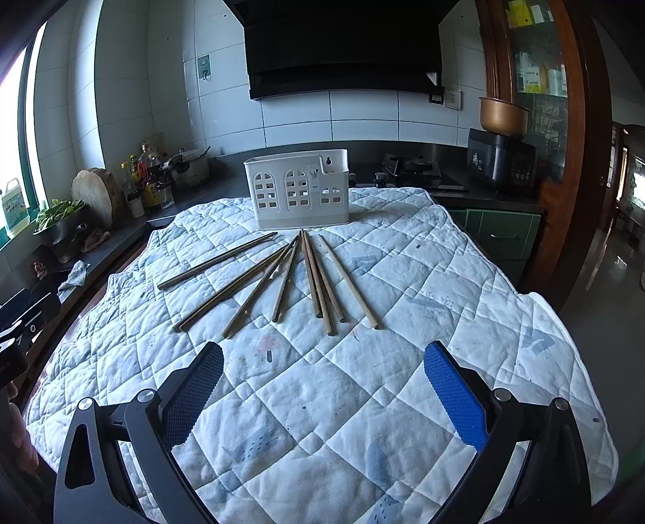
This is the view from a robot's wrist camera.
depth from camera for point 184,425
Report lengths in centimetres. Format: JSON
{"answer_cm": 6.6}
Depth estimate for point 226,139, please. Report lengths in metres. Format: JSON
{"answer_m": 1.069}
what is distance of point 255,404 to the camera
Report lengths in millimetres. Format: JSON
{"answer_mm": 194}
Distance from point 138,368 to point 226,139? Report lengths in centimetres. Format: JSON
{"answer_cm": 119.9}
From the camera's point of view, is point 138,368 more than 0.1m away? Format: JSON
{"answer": true}
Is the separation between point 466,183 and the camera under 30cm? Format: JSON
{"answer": false}
